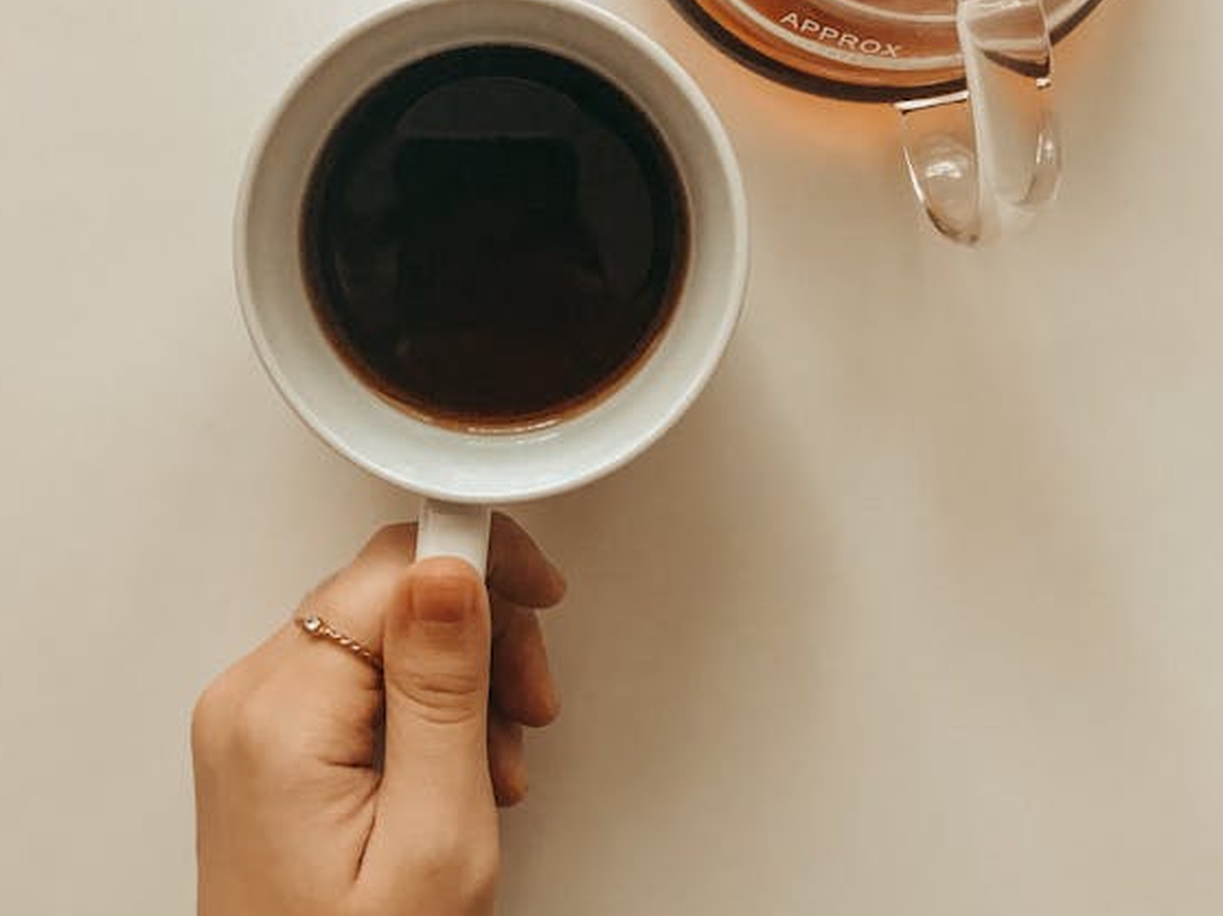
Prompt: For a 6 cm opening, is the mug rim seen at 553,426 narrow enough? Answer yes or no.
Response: No

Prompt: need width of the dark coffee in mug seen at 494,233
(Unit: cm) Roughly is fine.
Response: 7 cm

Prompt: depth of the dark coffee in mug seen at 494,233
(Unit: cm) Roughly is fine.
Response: 40 cm

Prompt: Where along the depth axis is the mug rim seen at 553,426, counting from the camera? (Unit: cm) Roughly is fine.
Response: 39 cm

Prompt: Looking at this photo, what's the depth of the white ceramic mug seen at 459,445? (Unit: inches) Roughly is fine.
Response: 15 in

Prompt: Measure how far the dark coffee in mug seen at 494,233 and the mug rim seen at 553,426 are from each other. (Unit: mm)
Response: 37 mm

